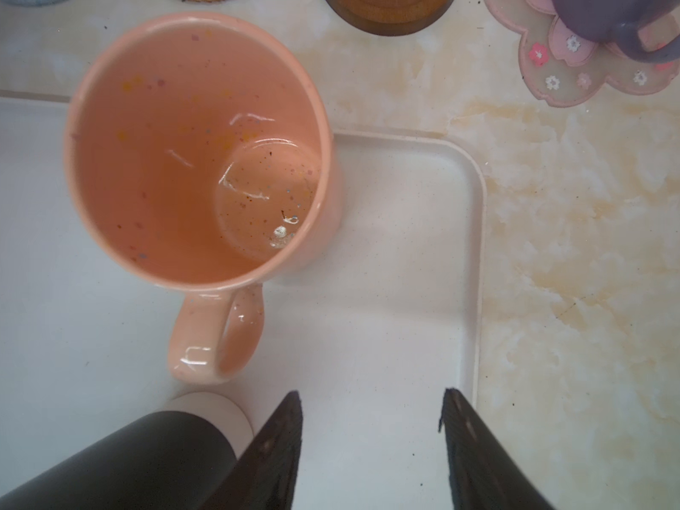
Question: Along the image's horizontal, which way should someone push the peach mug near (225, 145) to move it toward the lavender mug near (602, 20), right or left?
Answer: right

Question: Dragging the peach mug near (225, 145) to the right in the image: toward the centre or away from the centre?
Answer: toward the centre

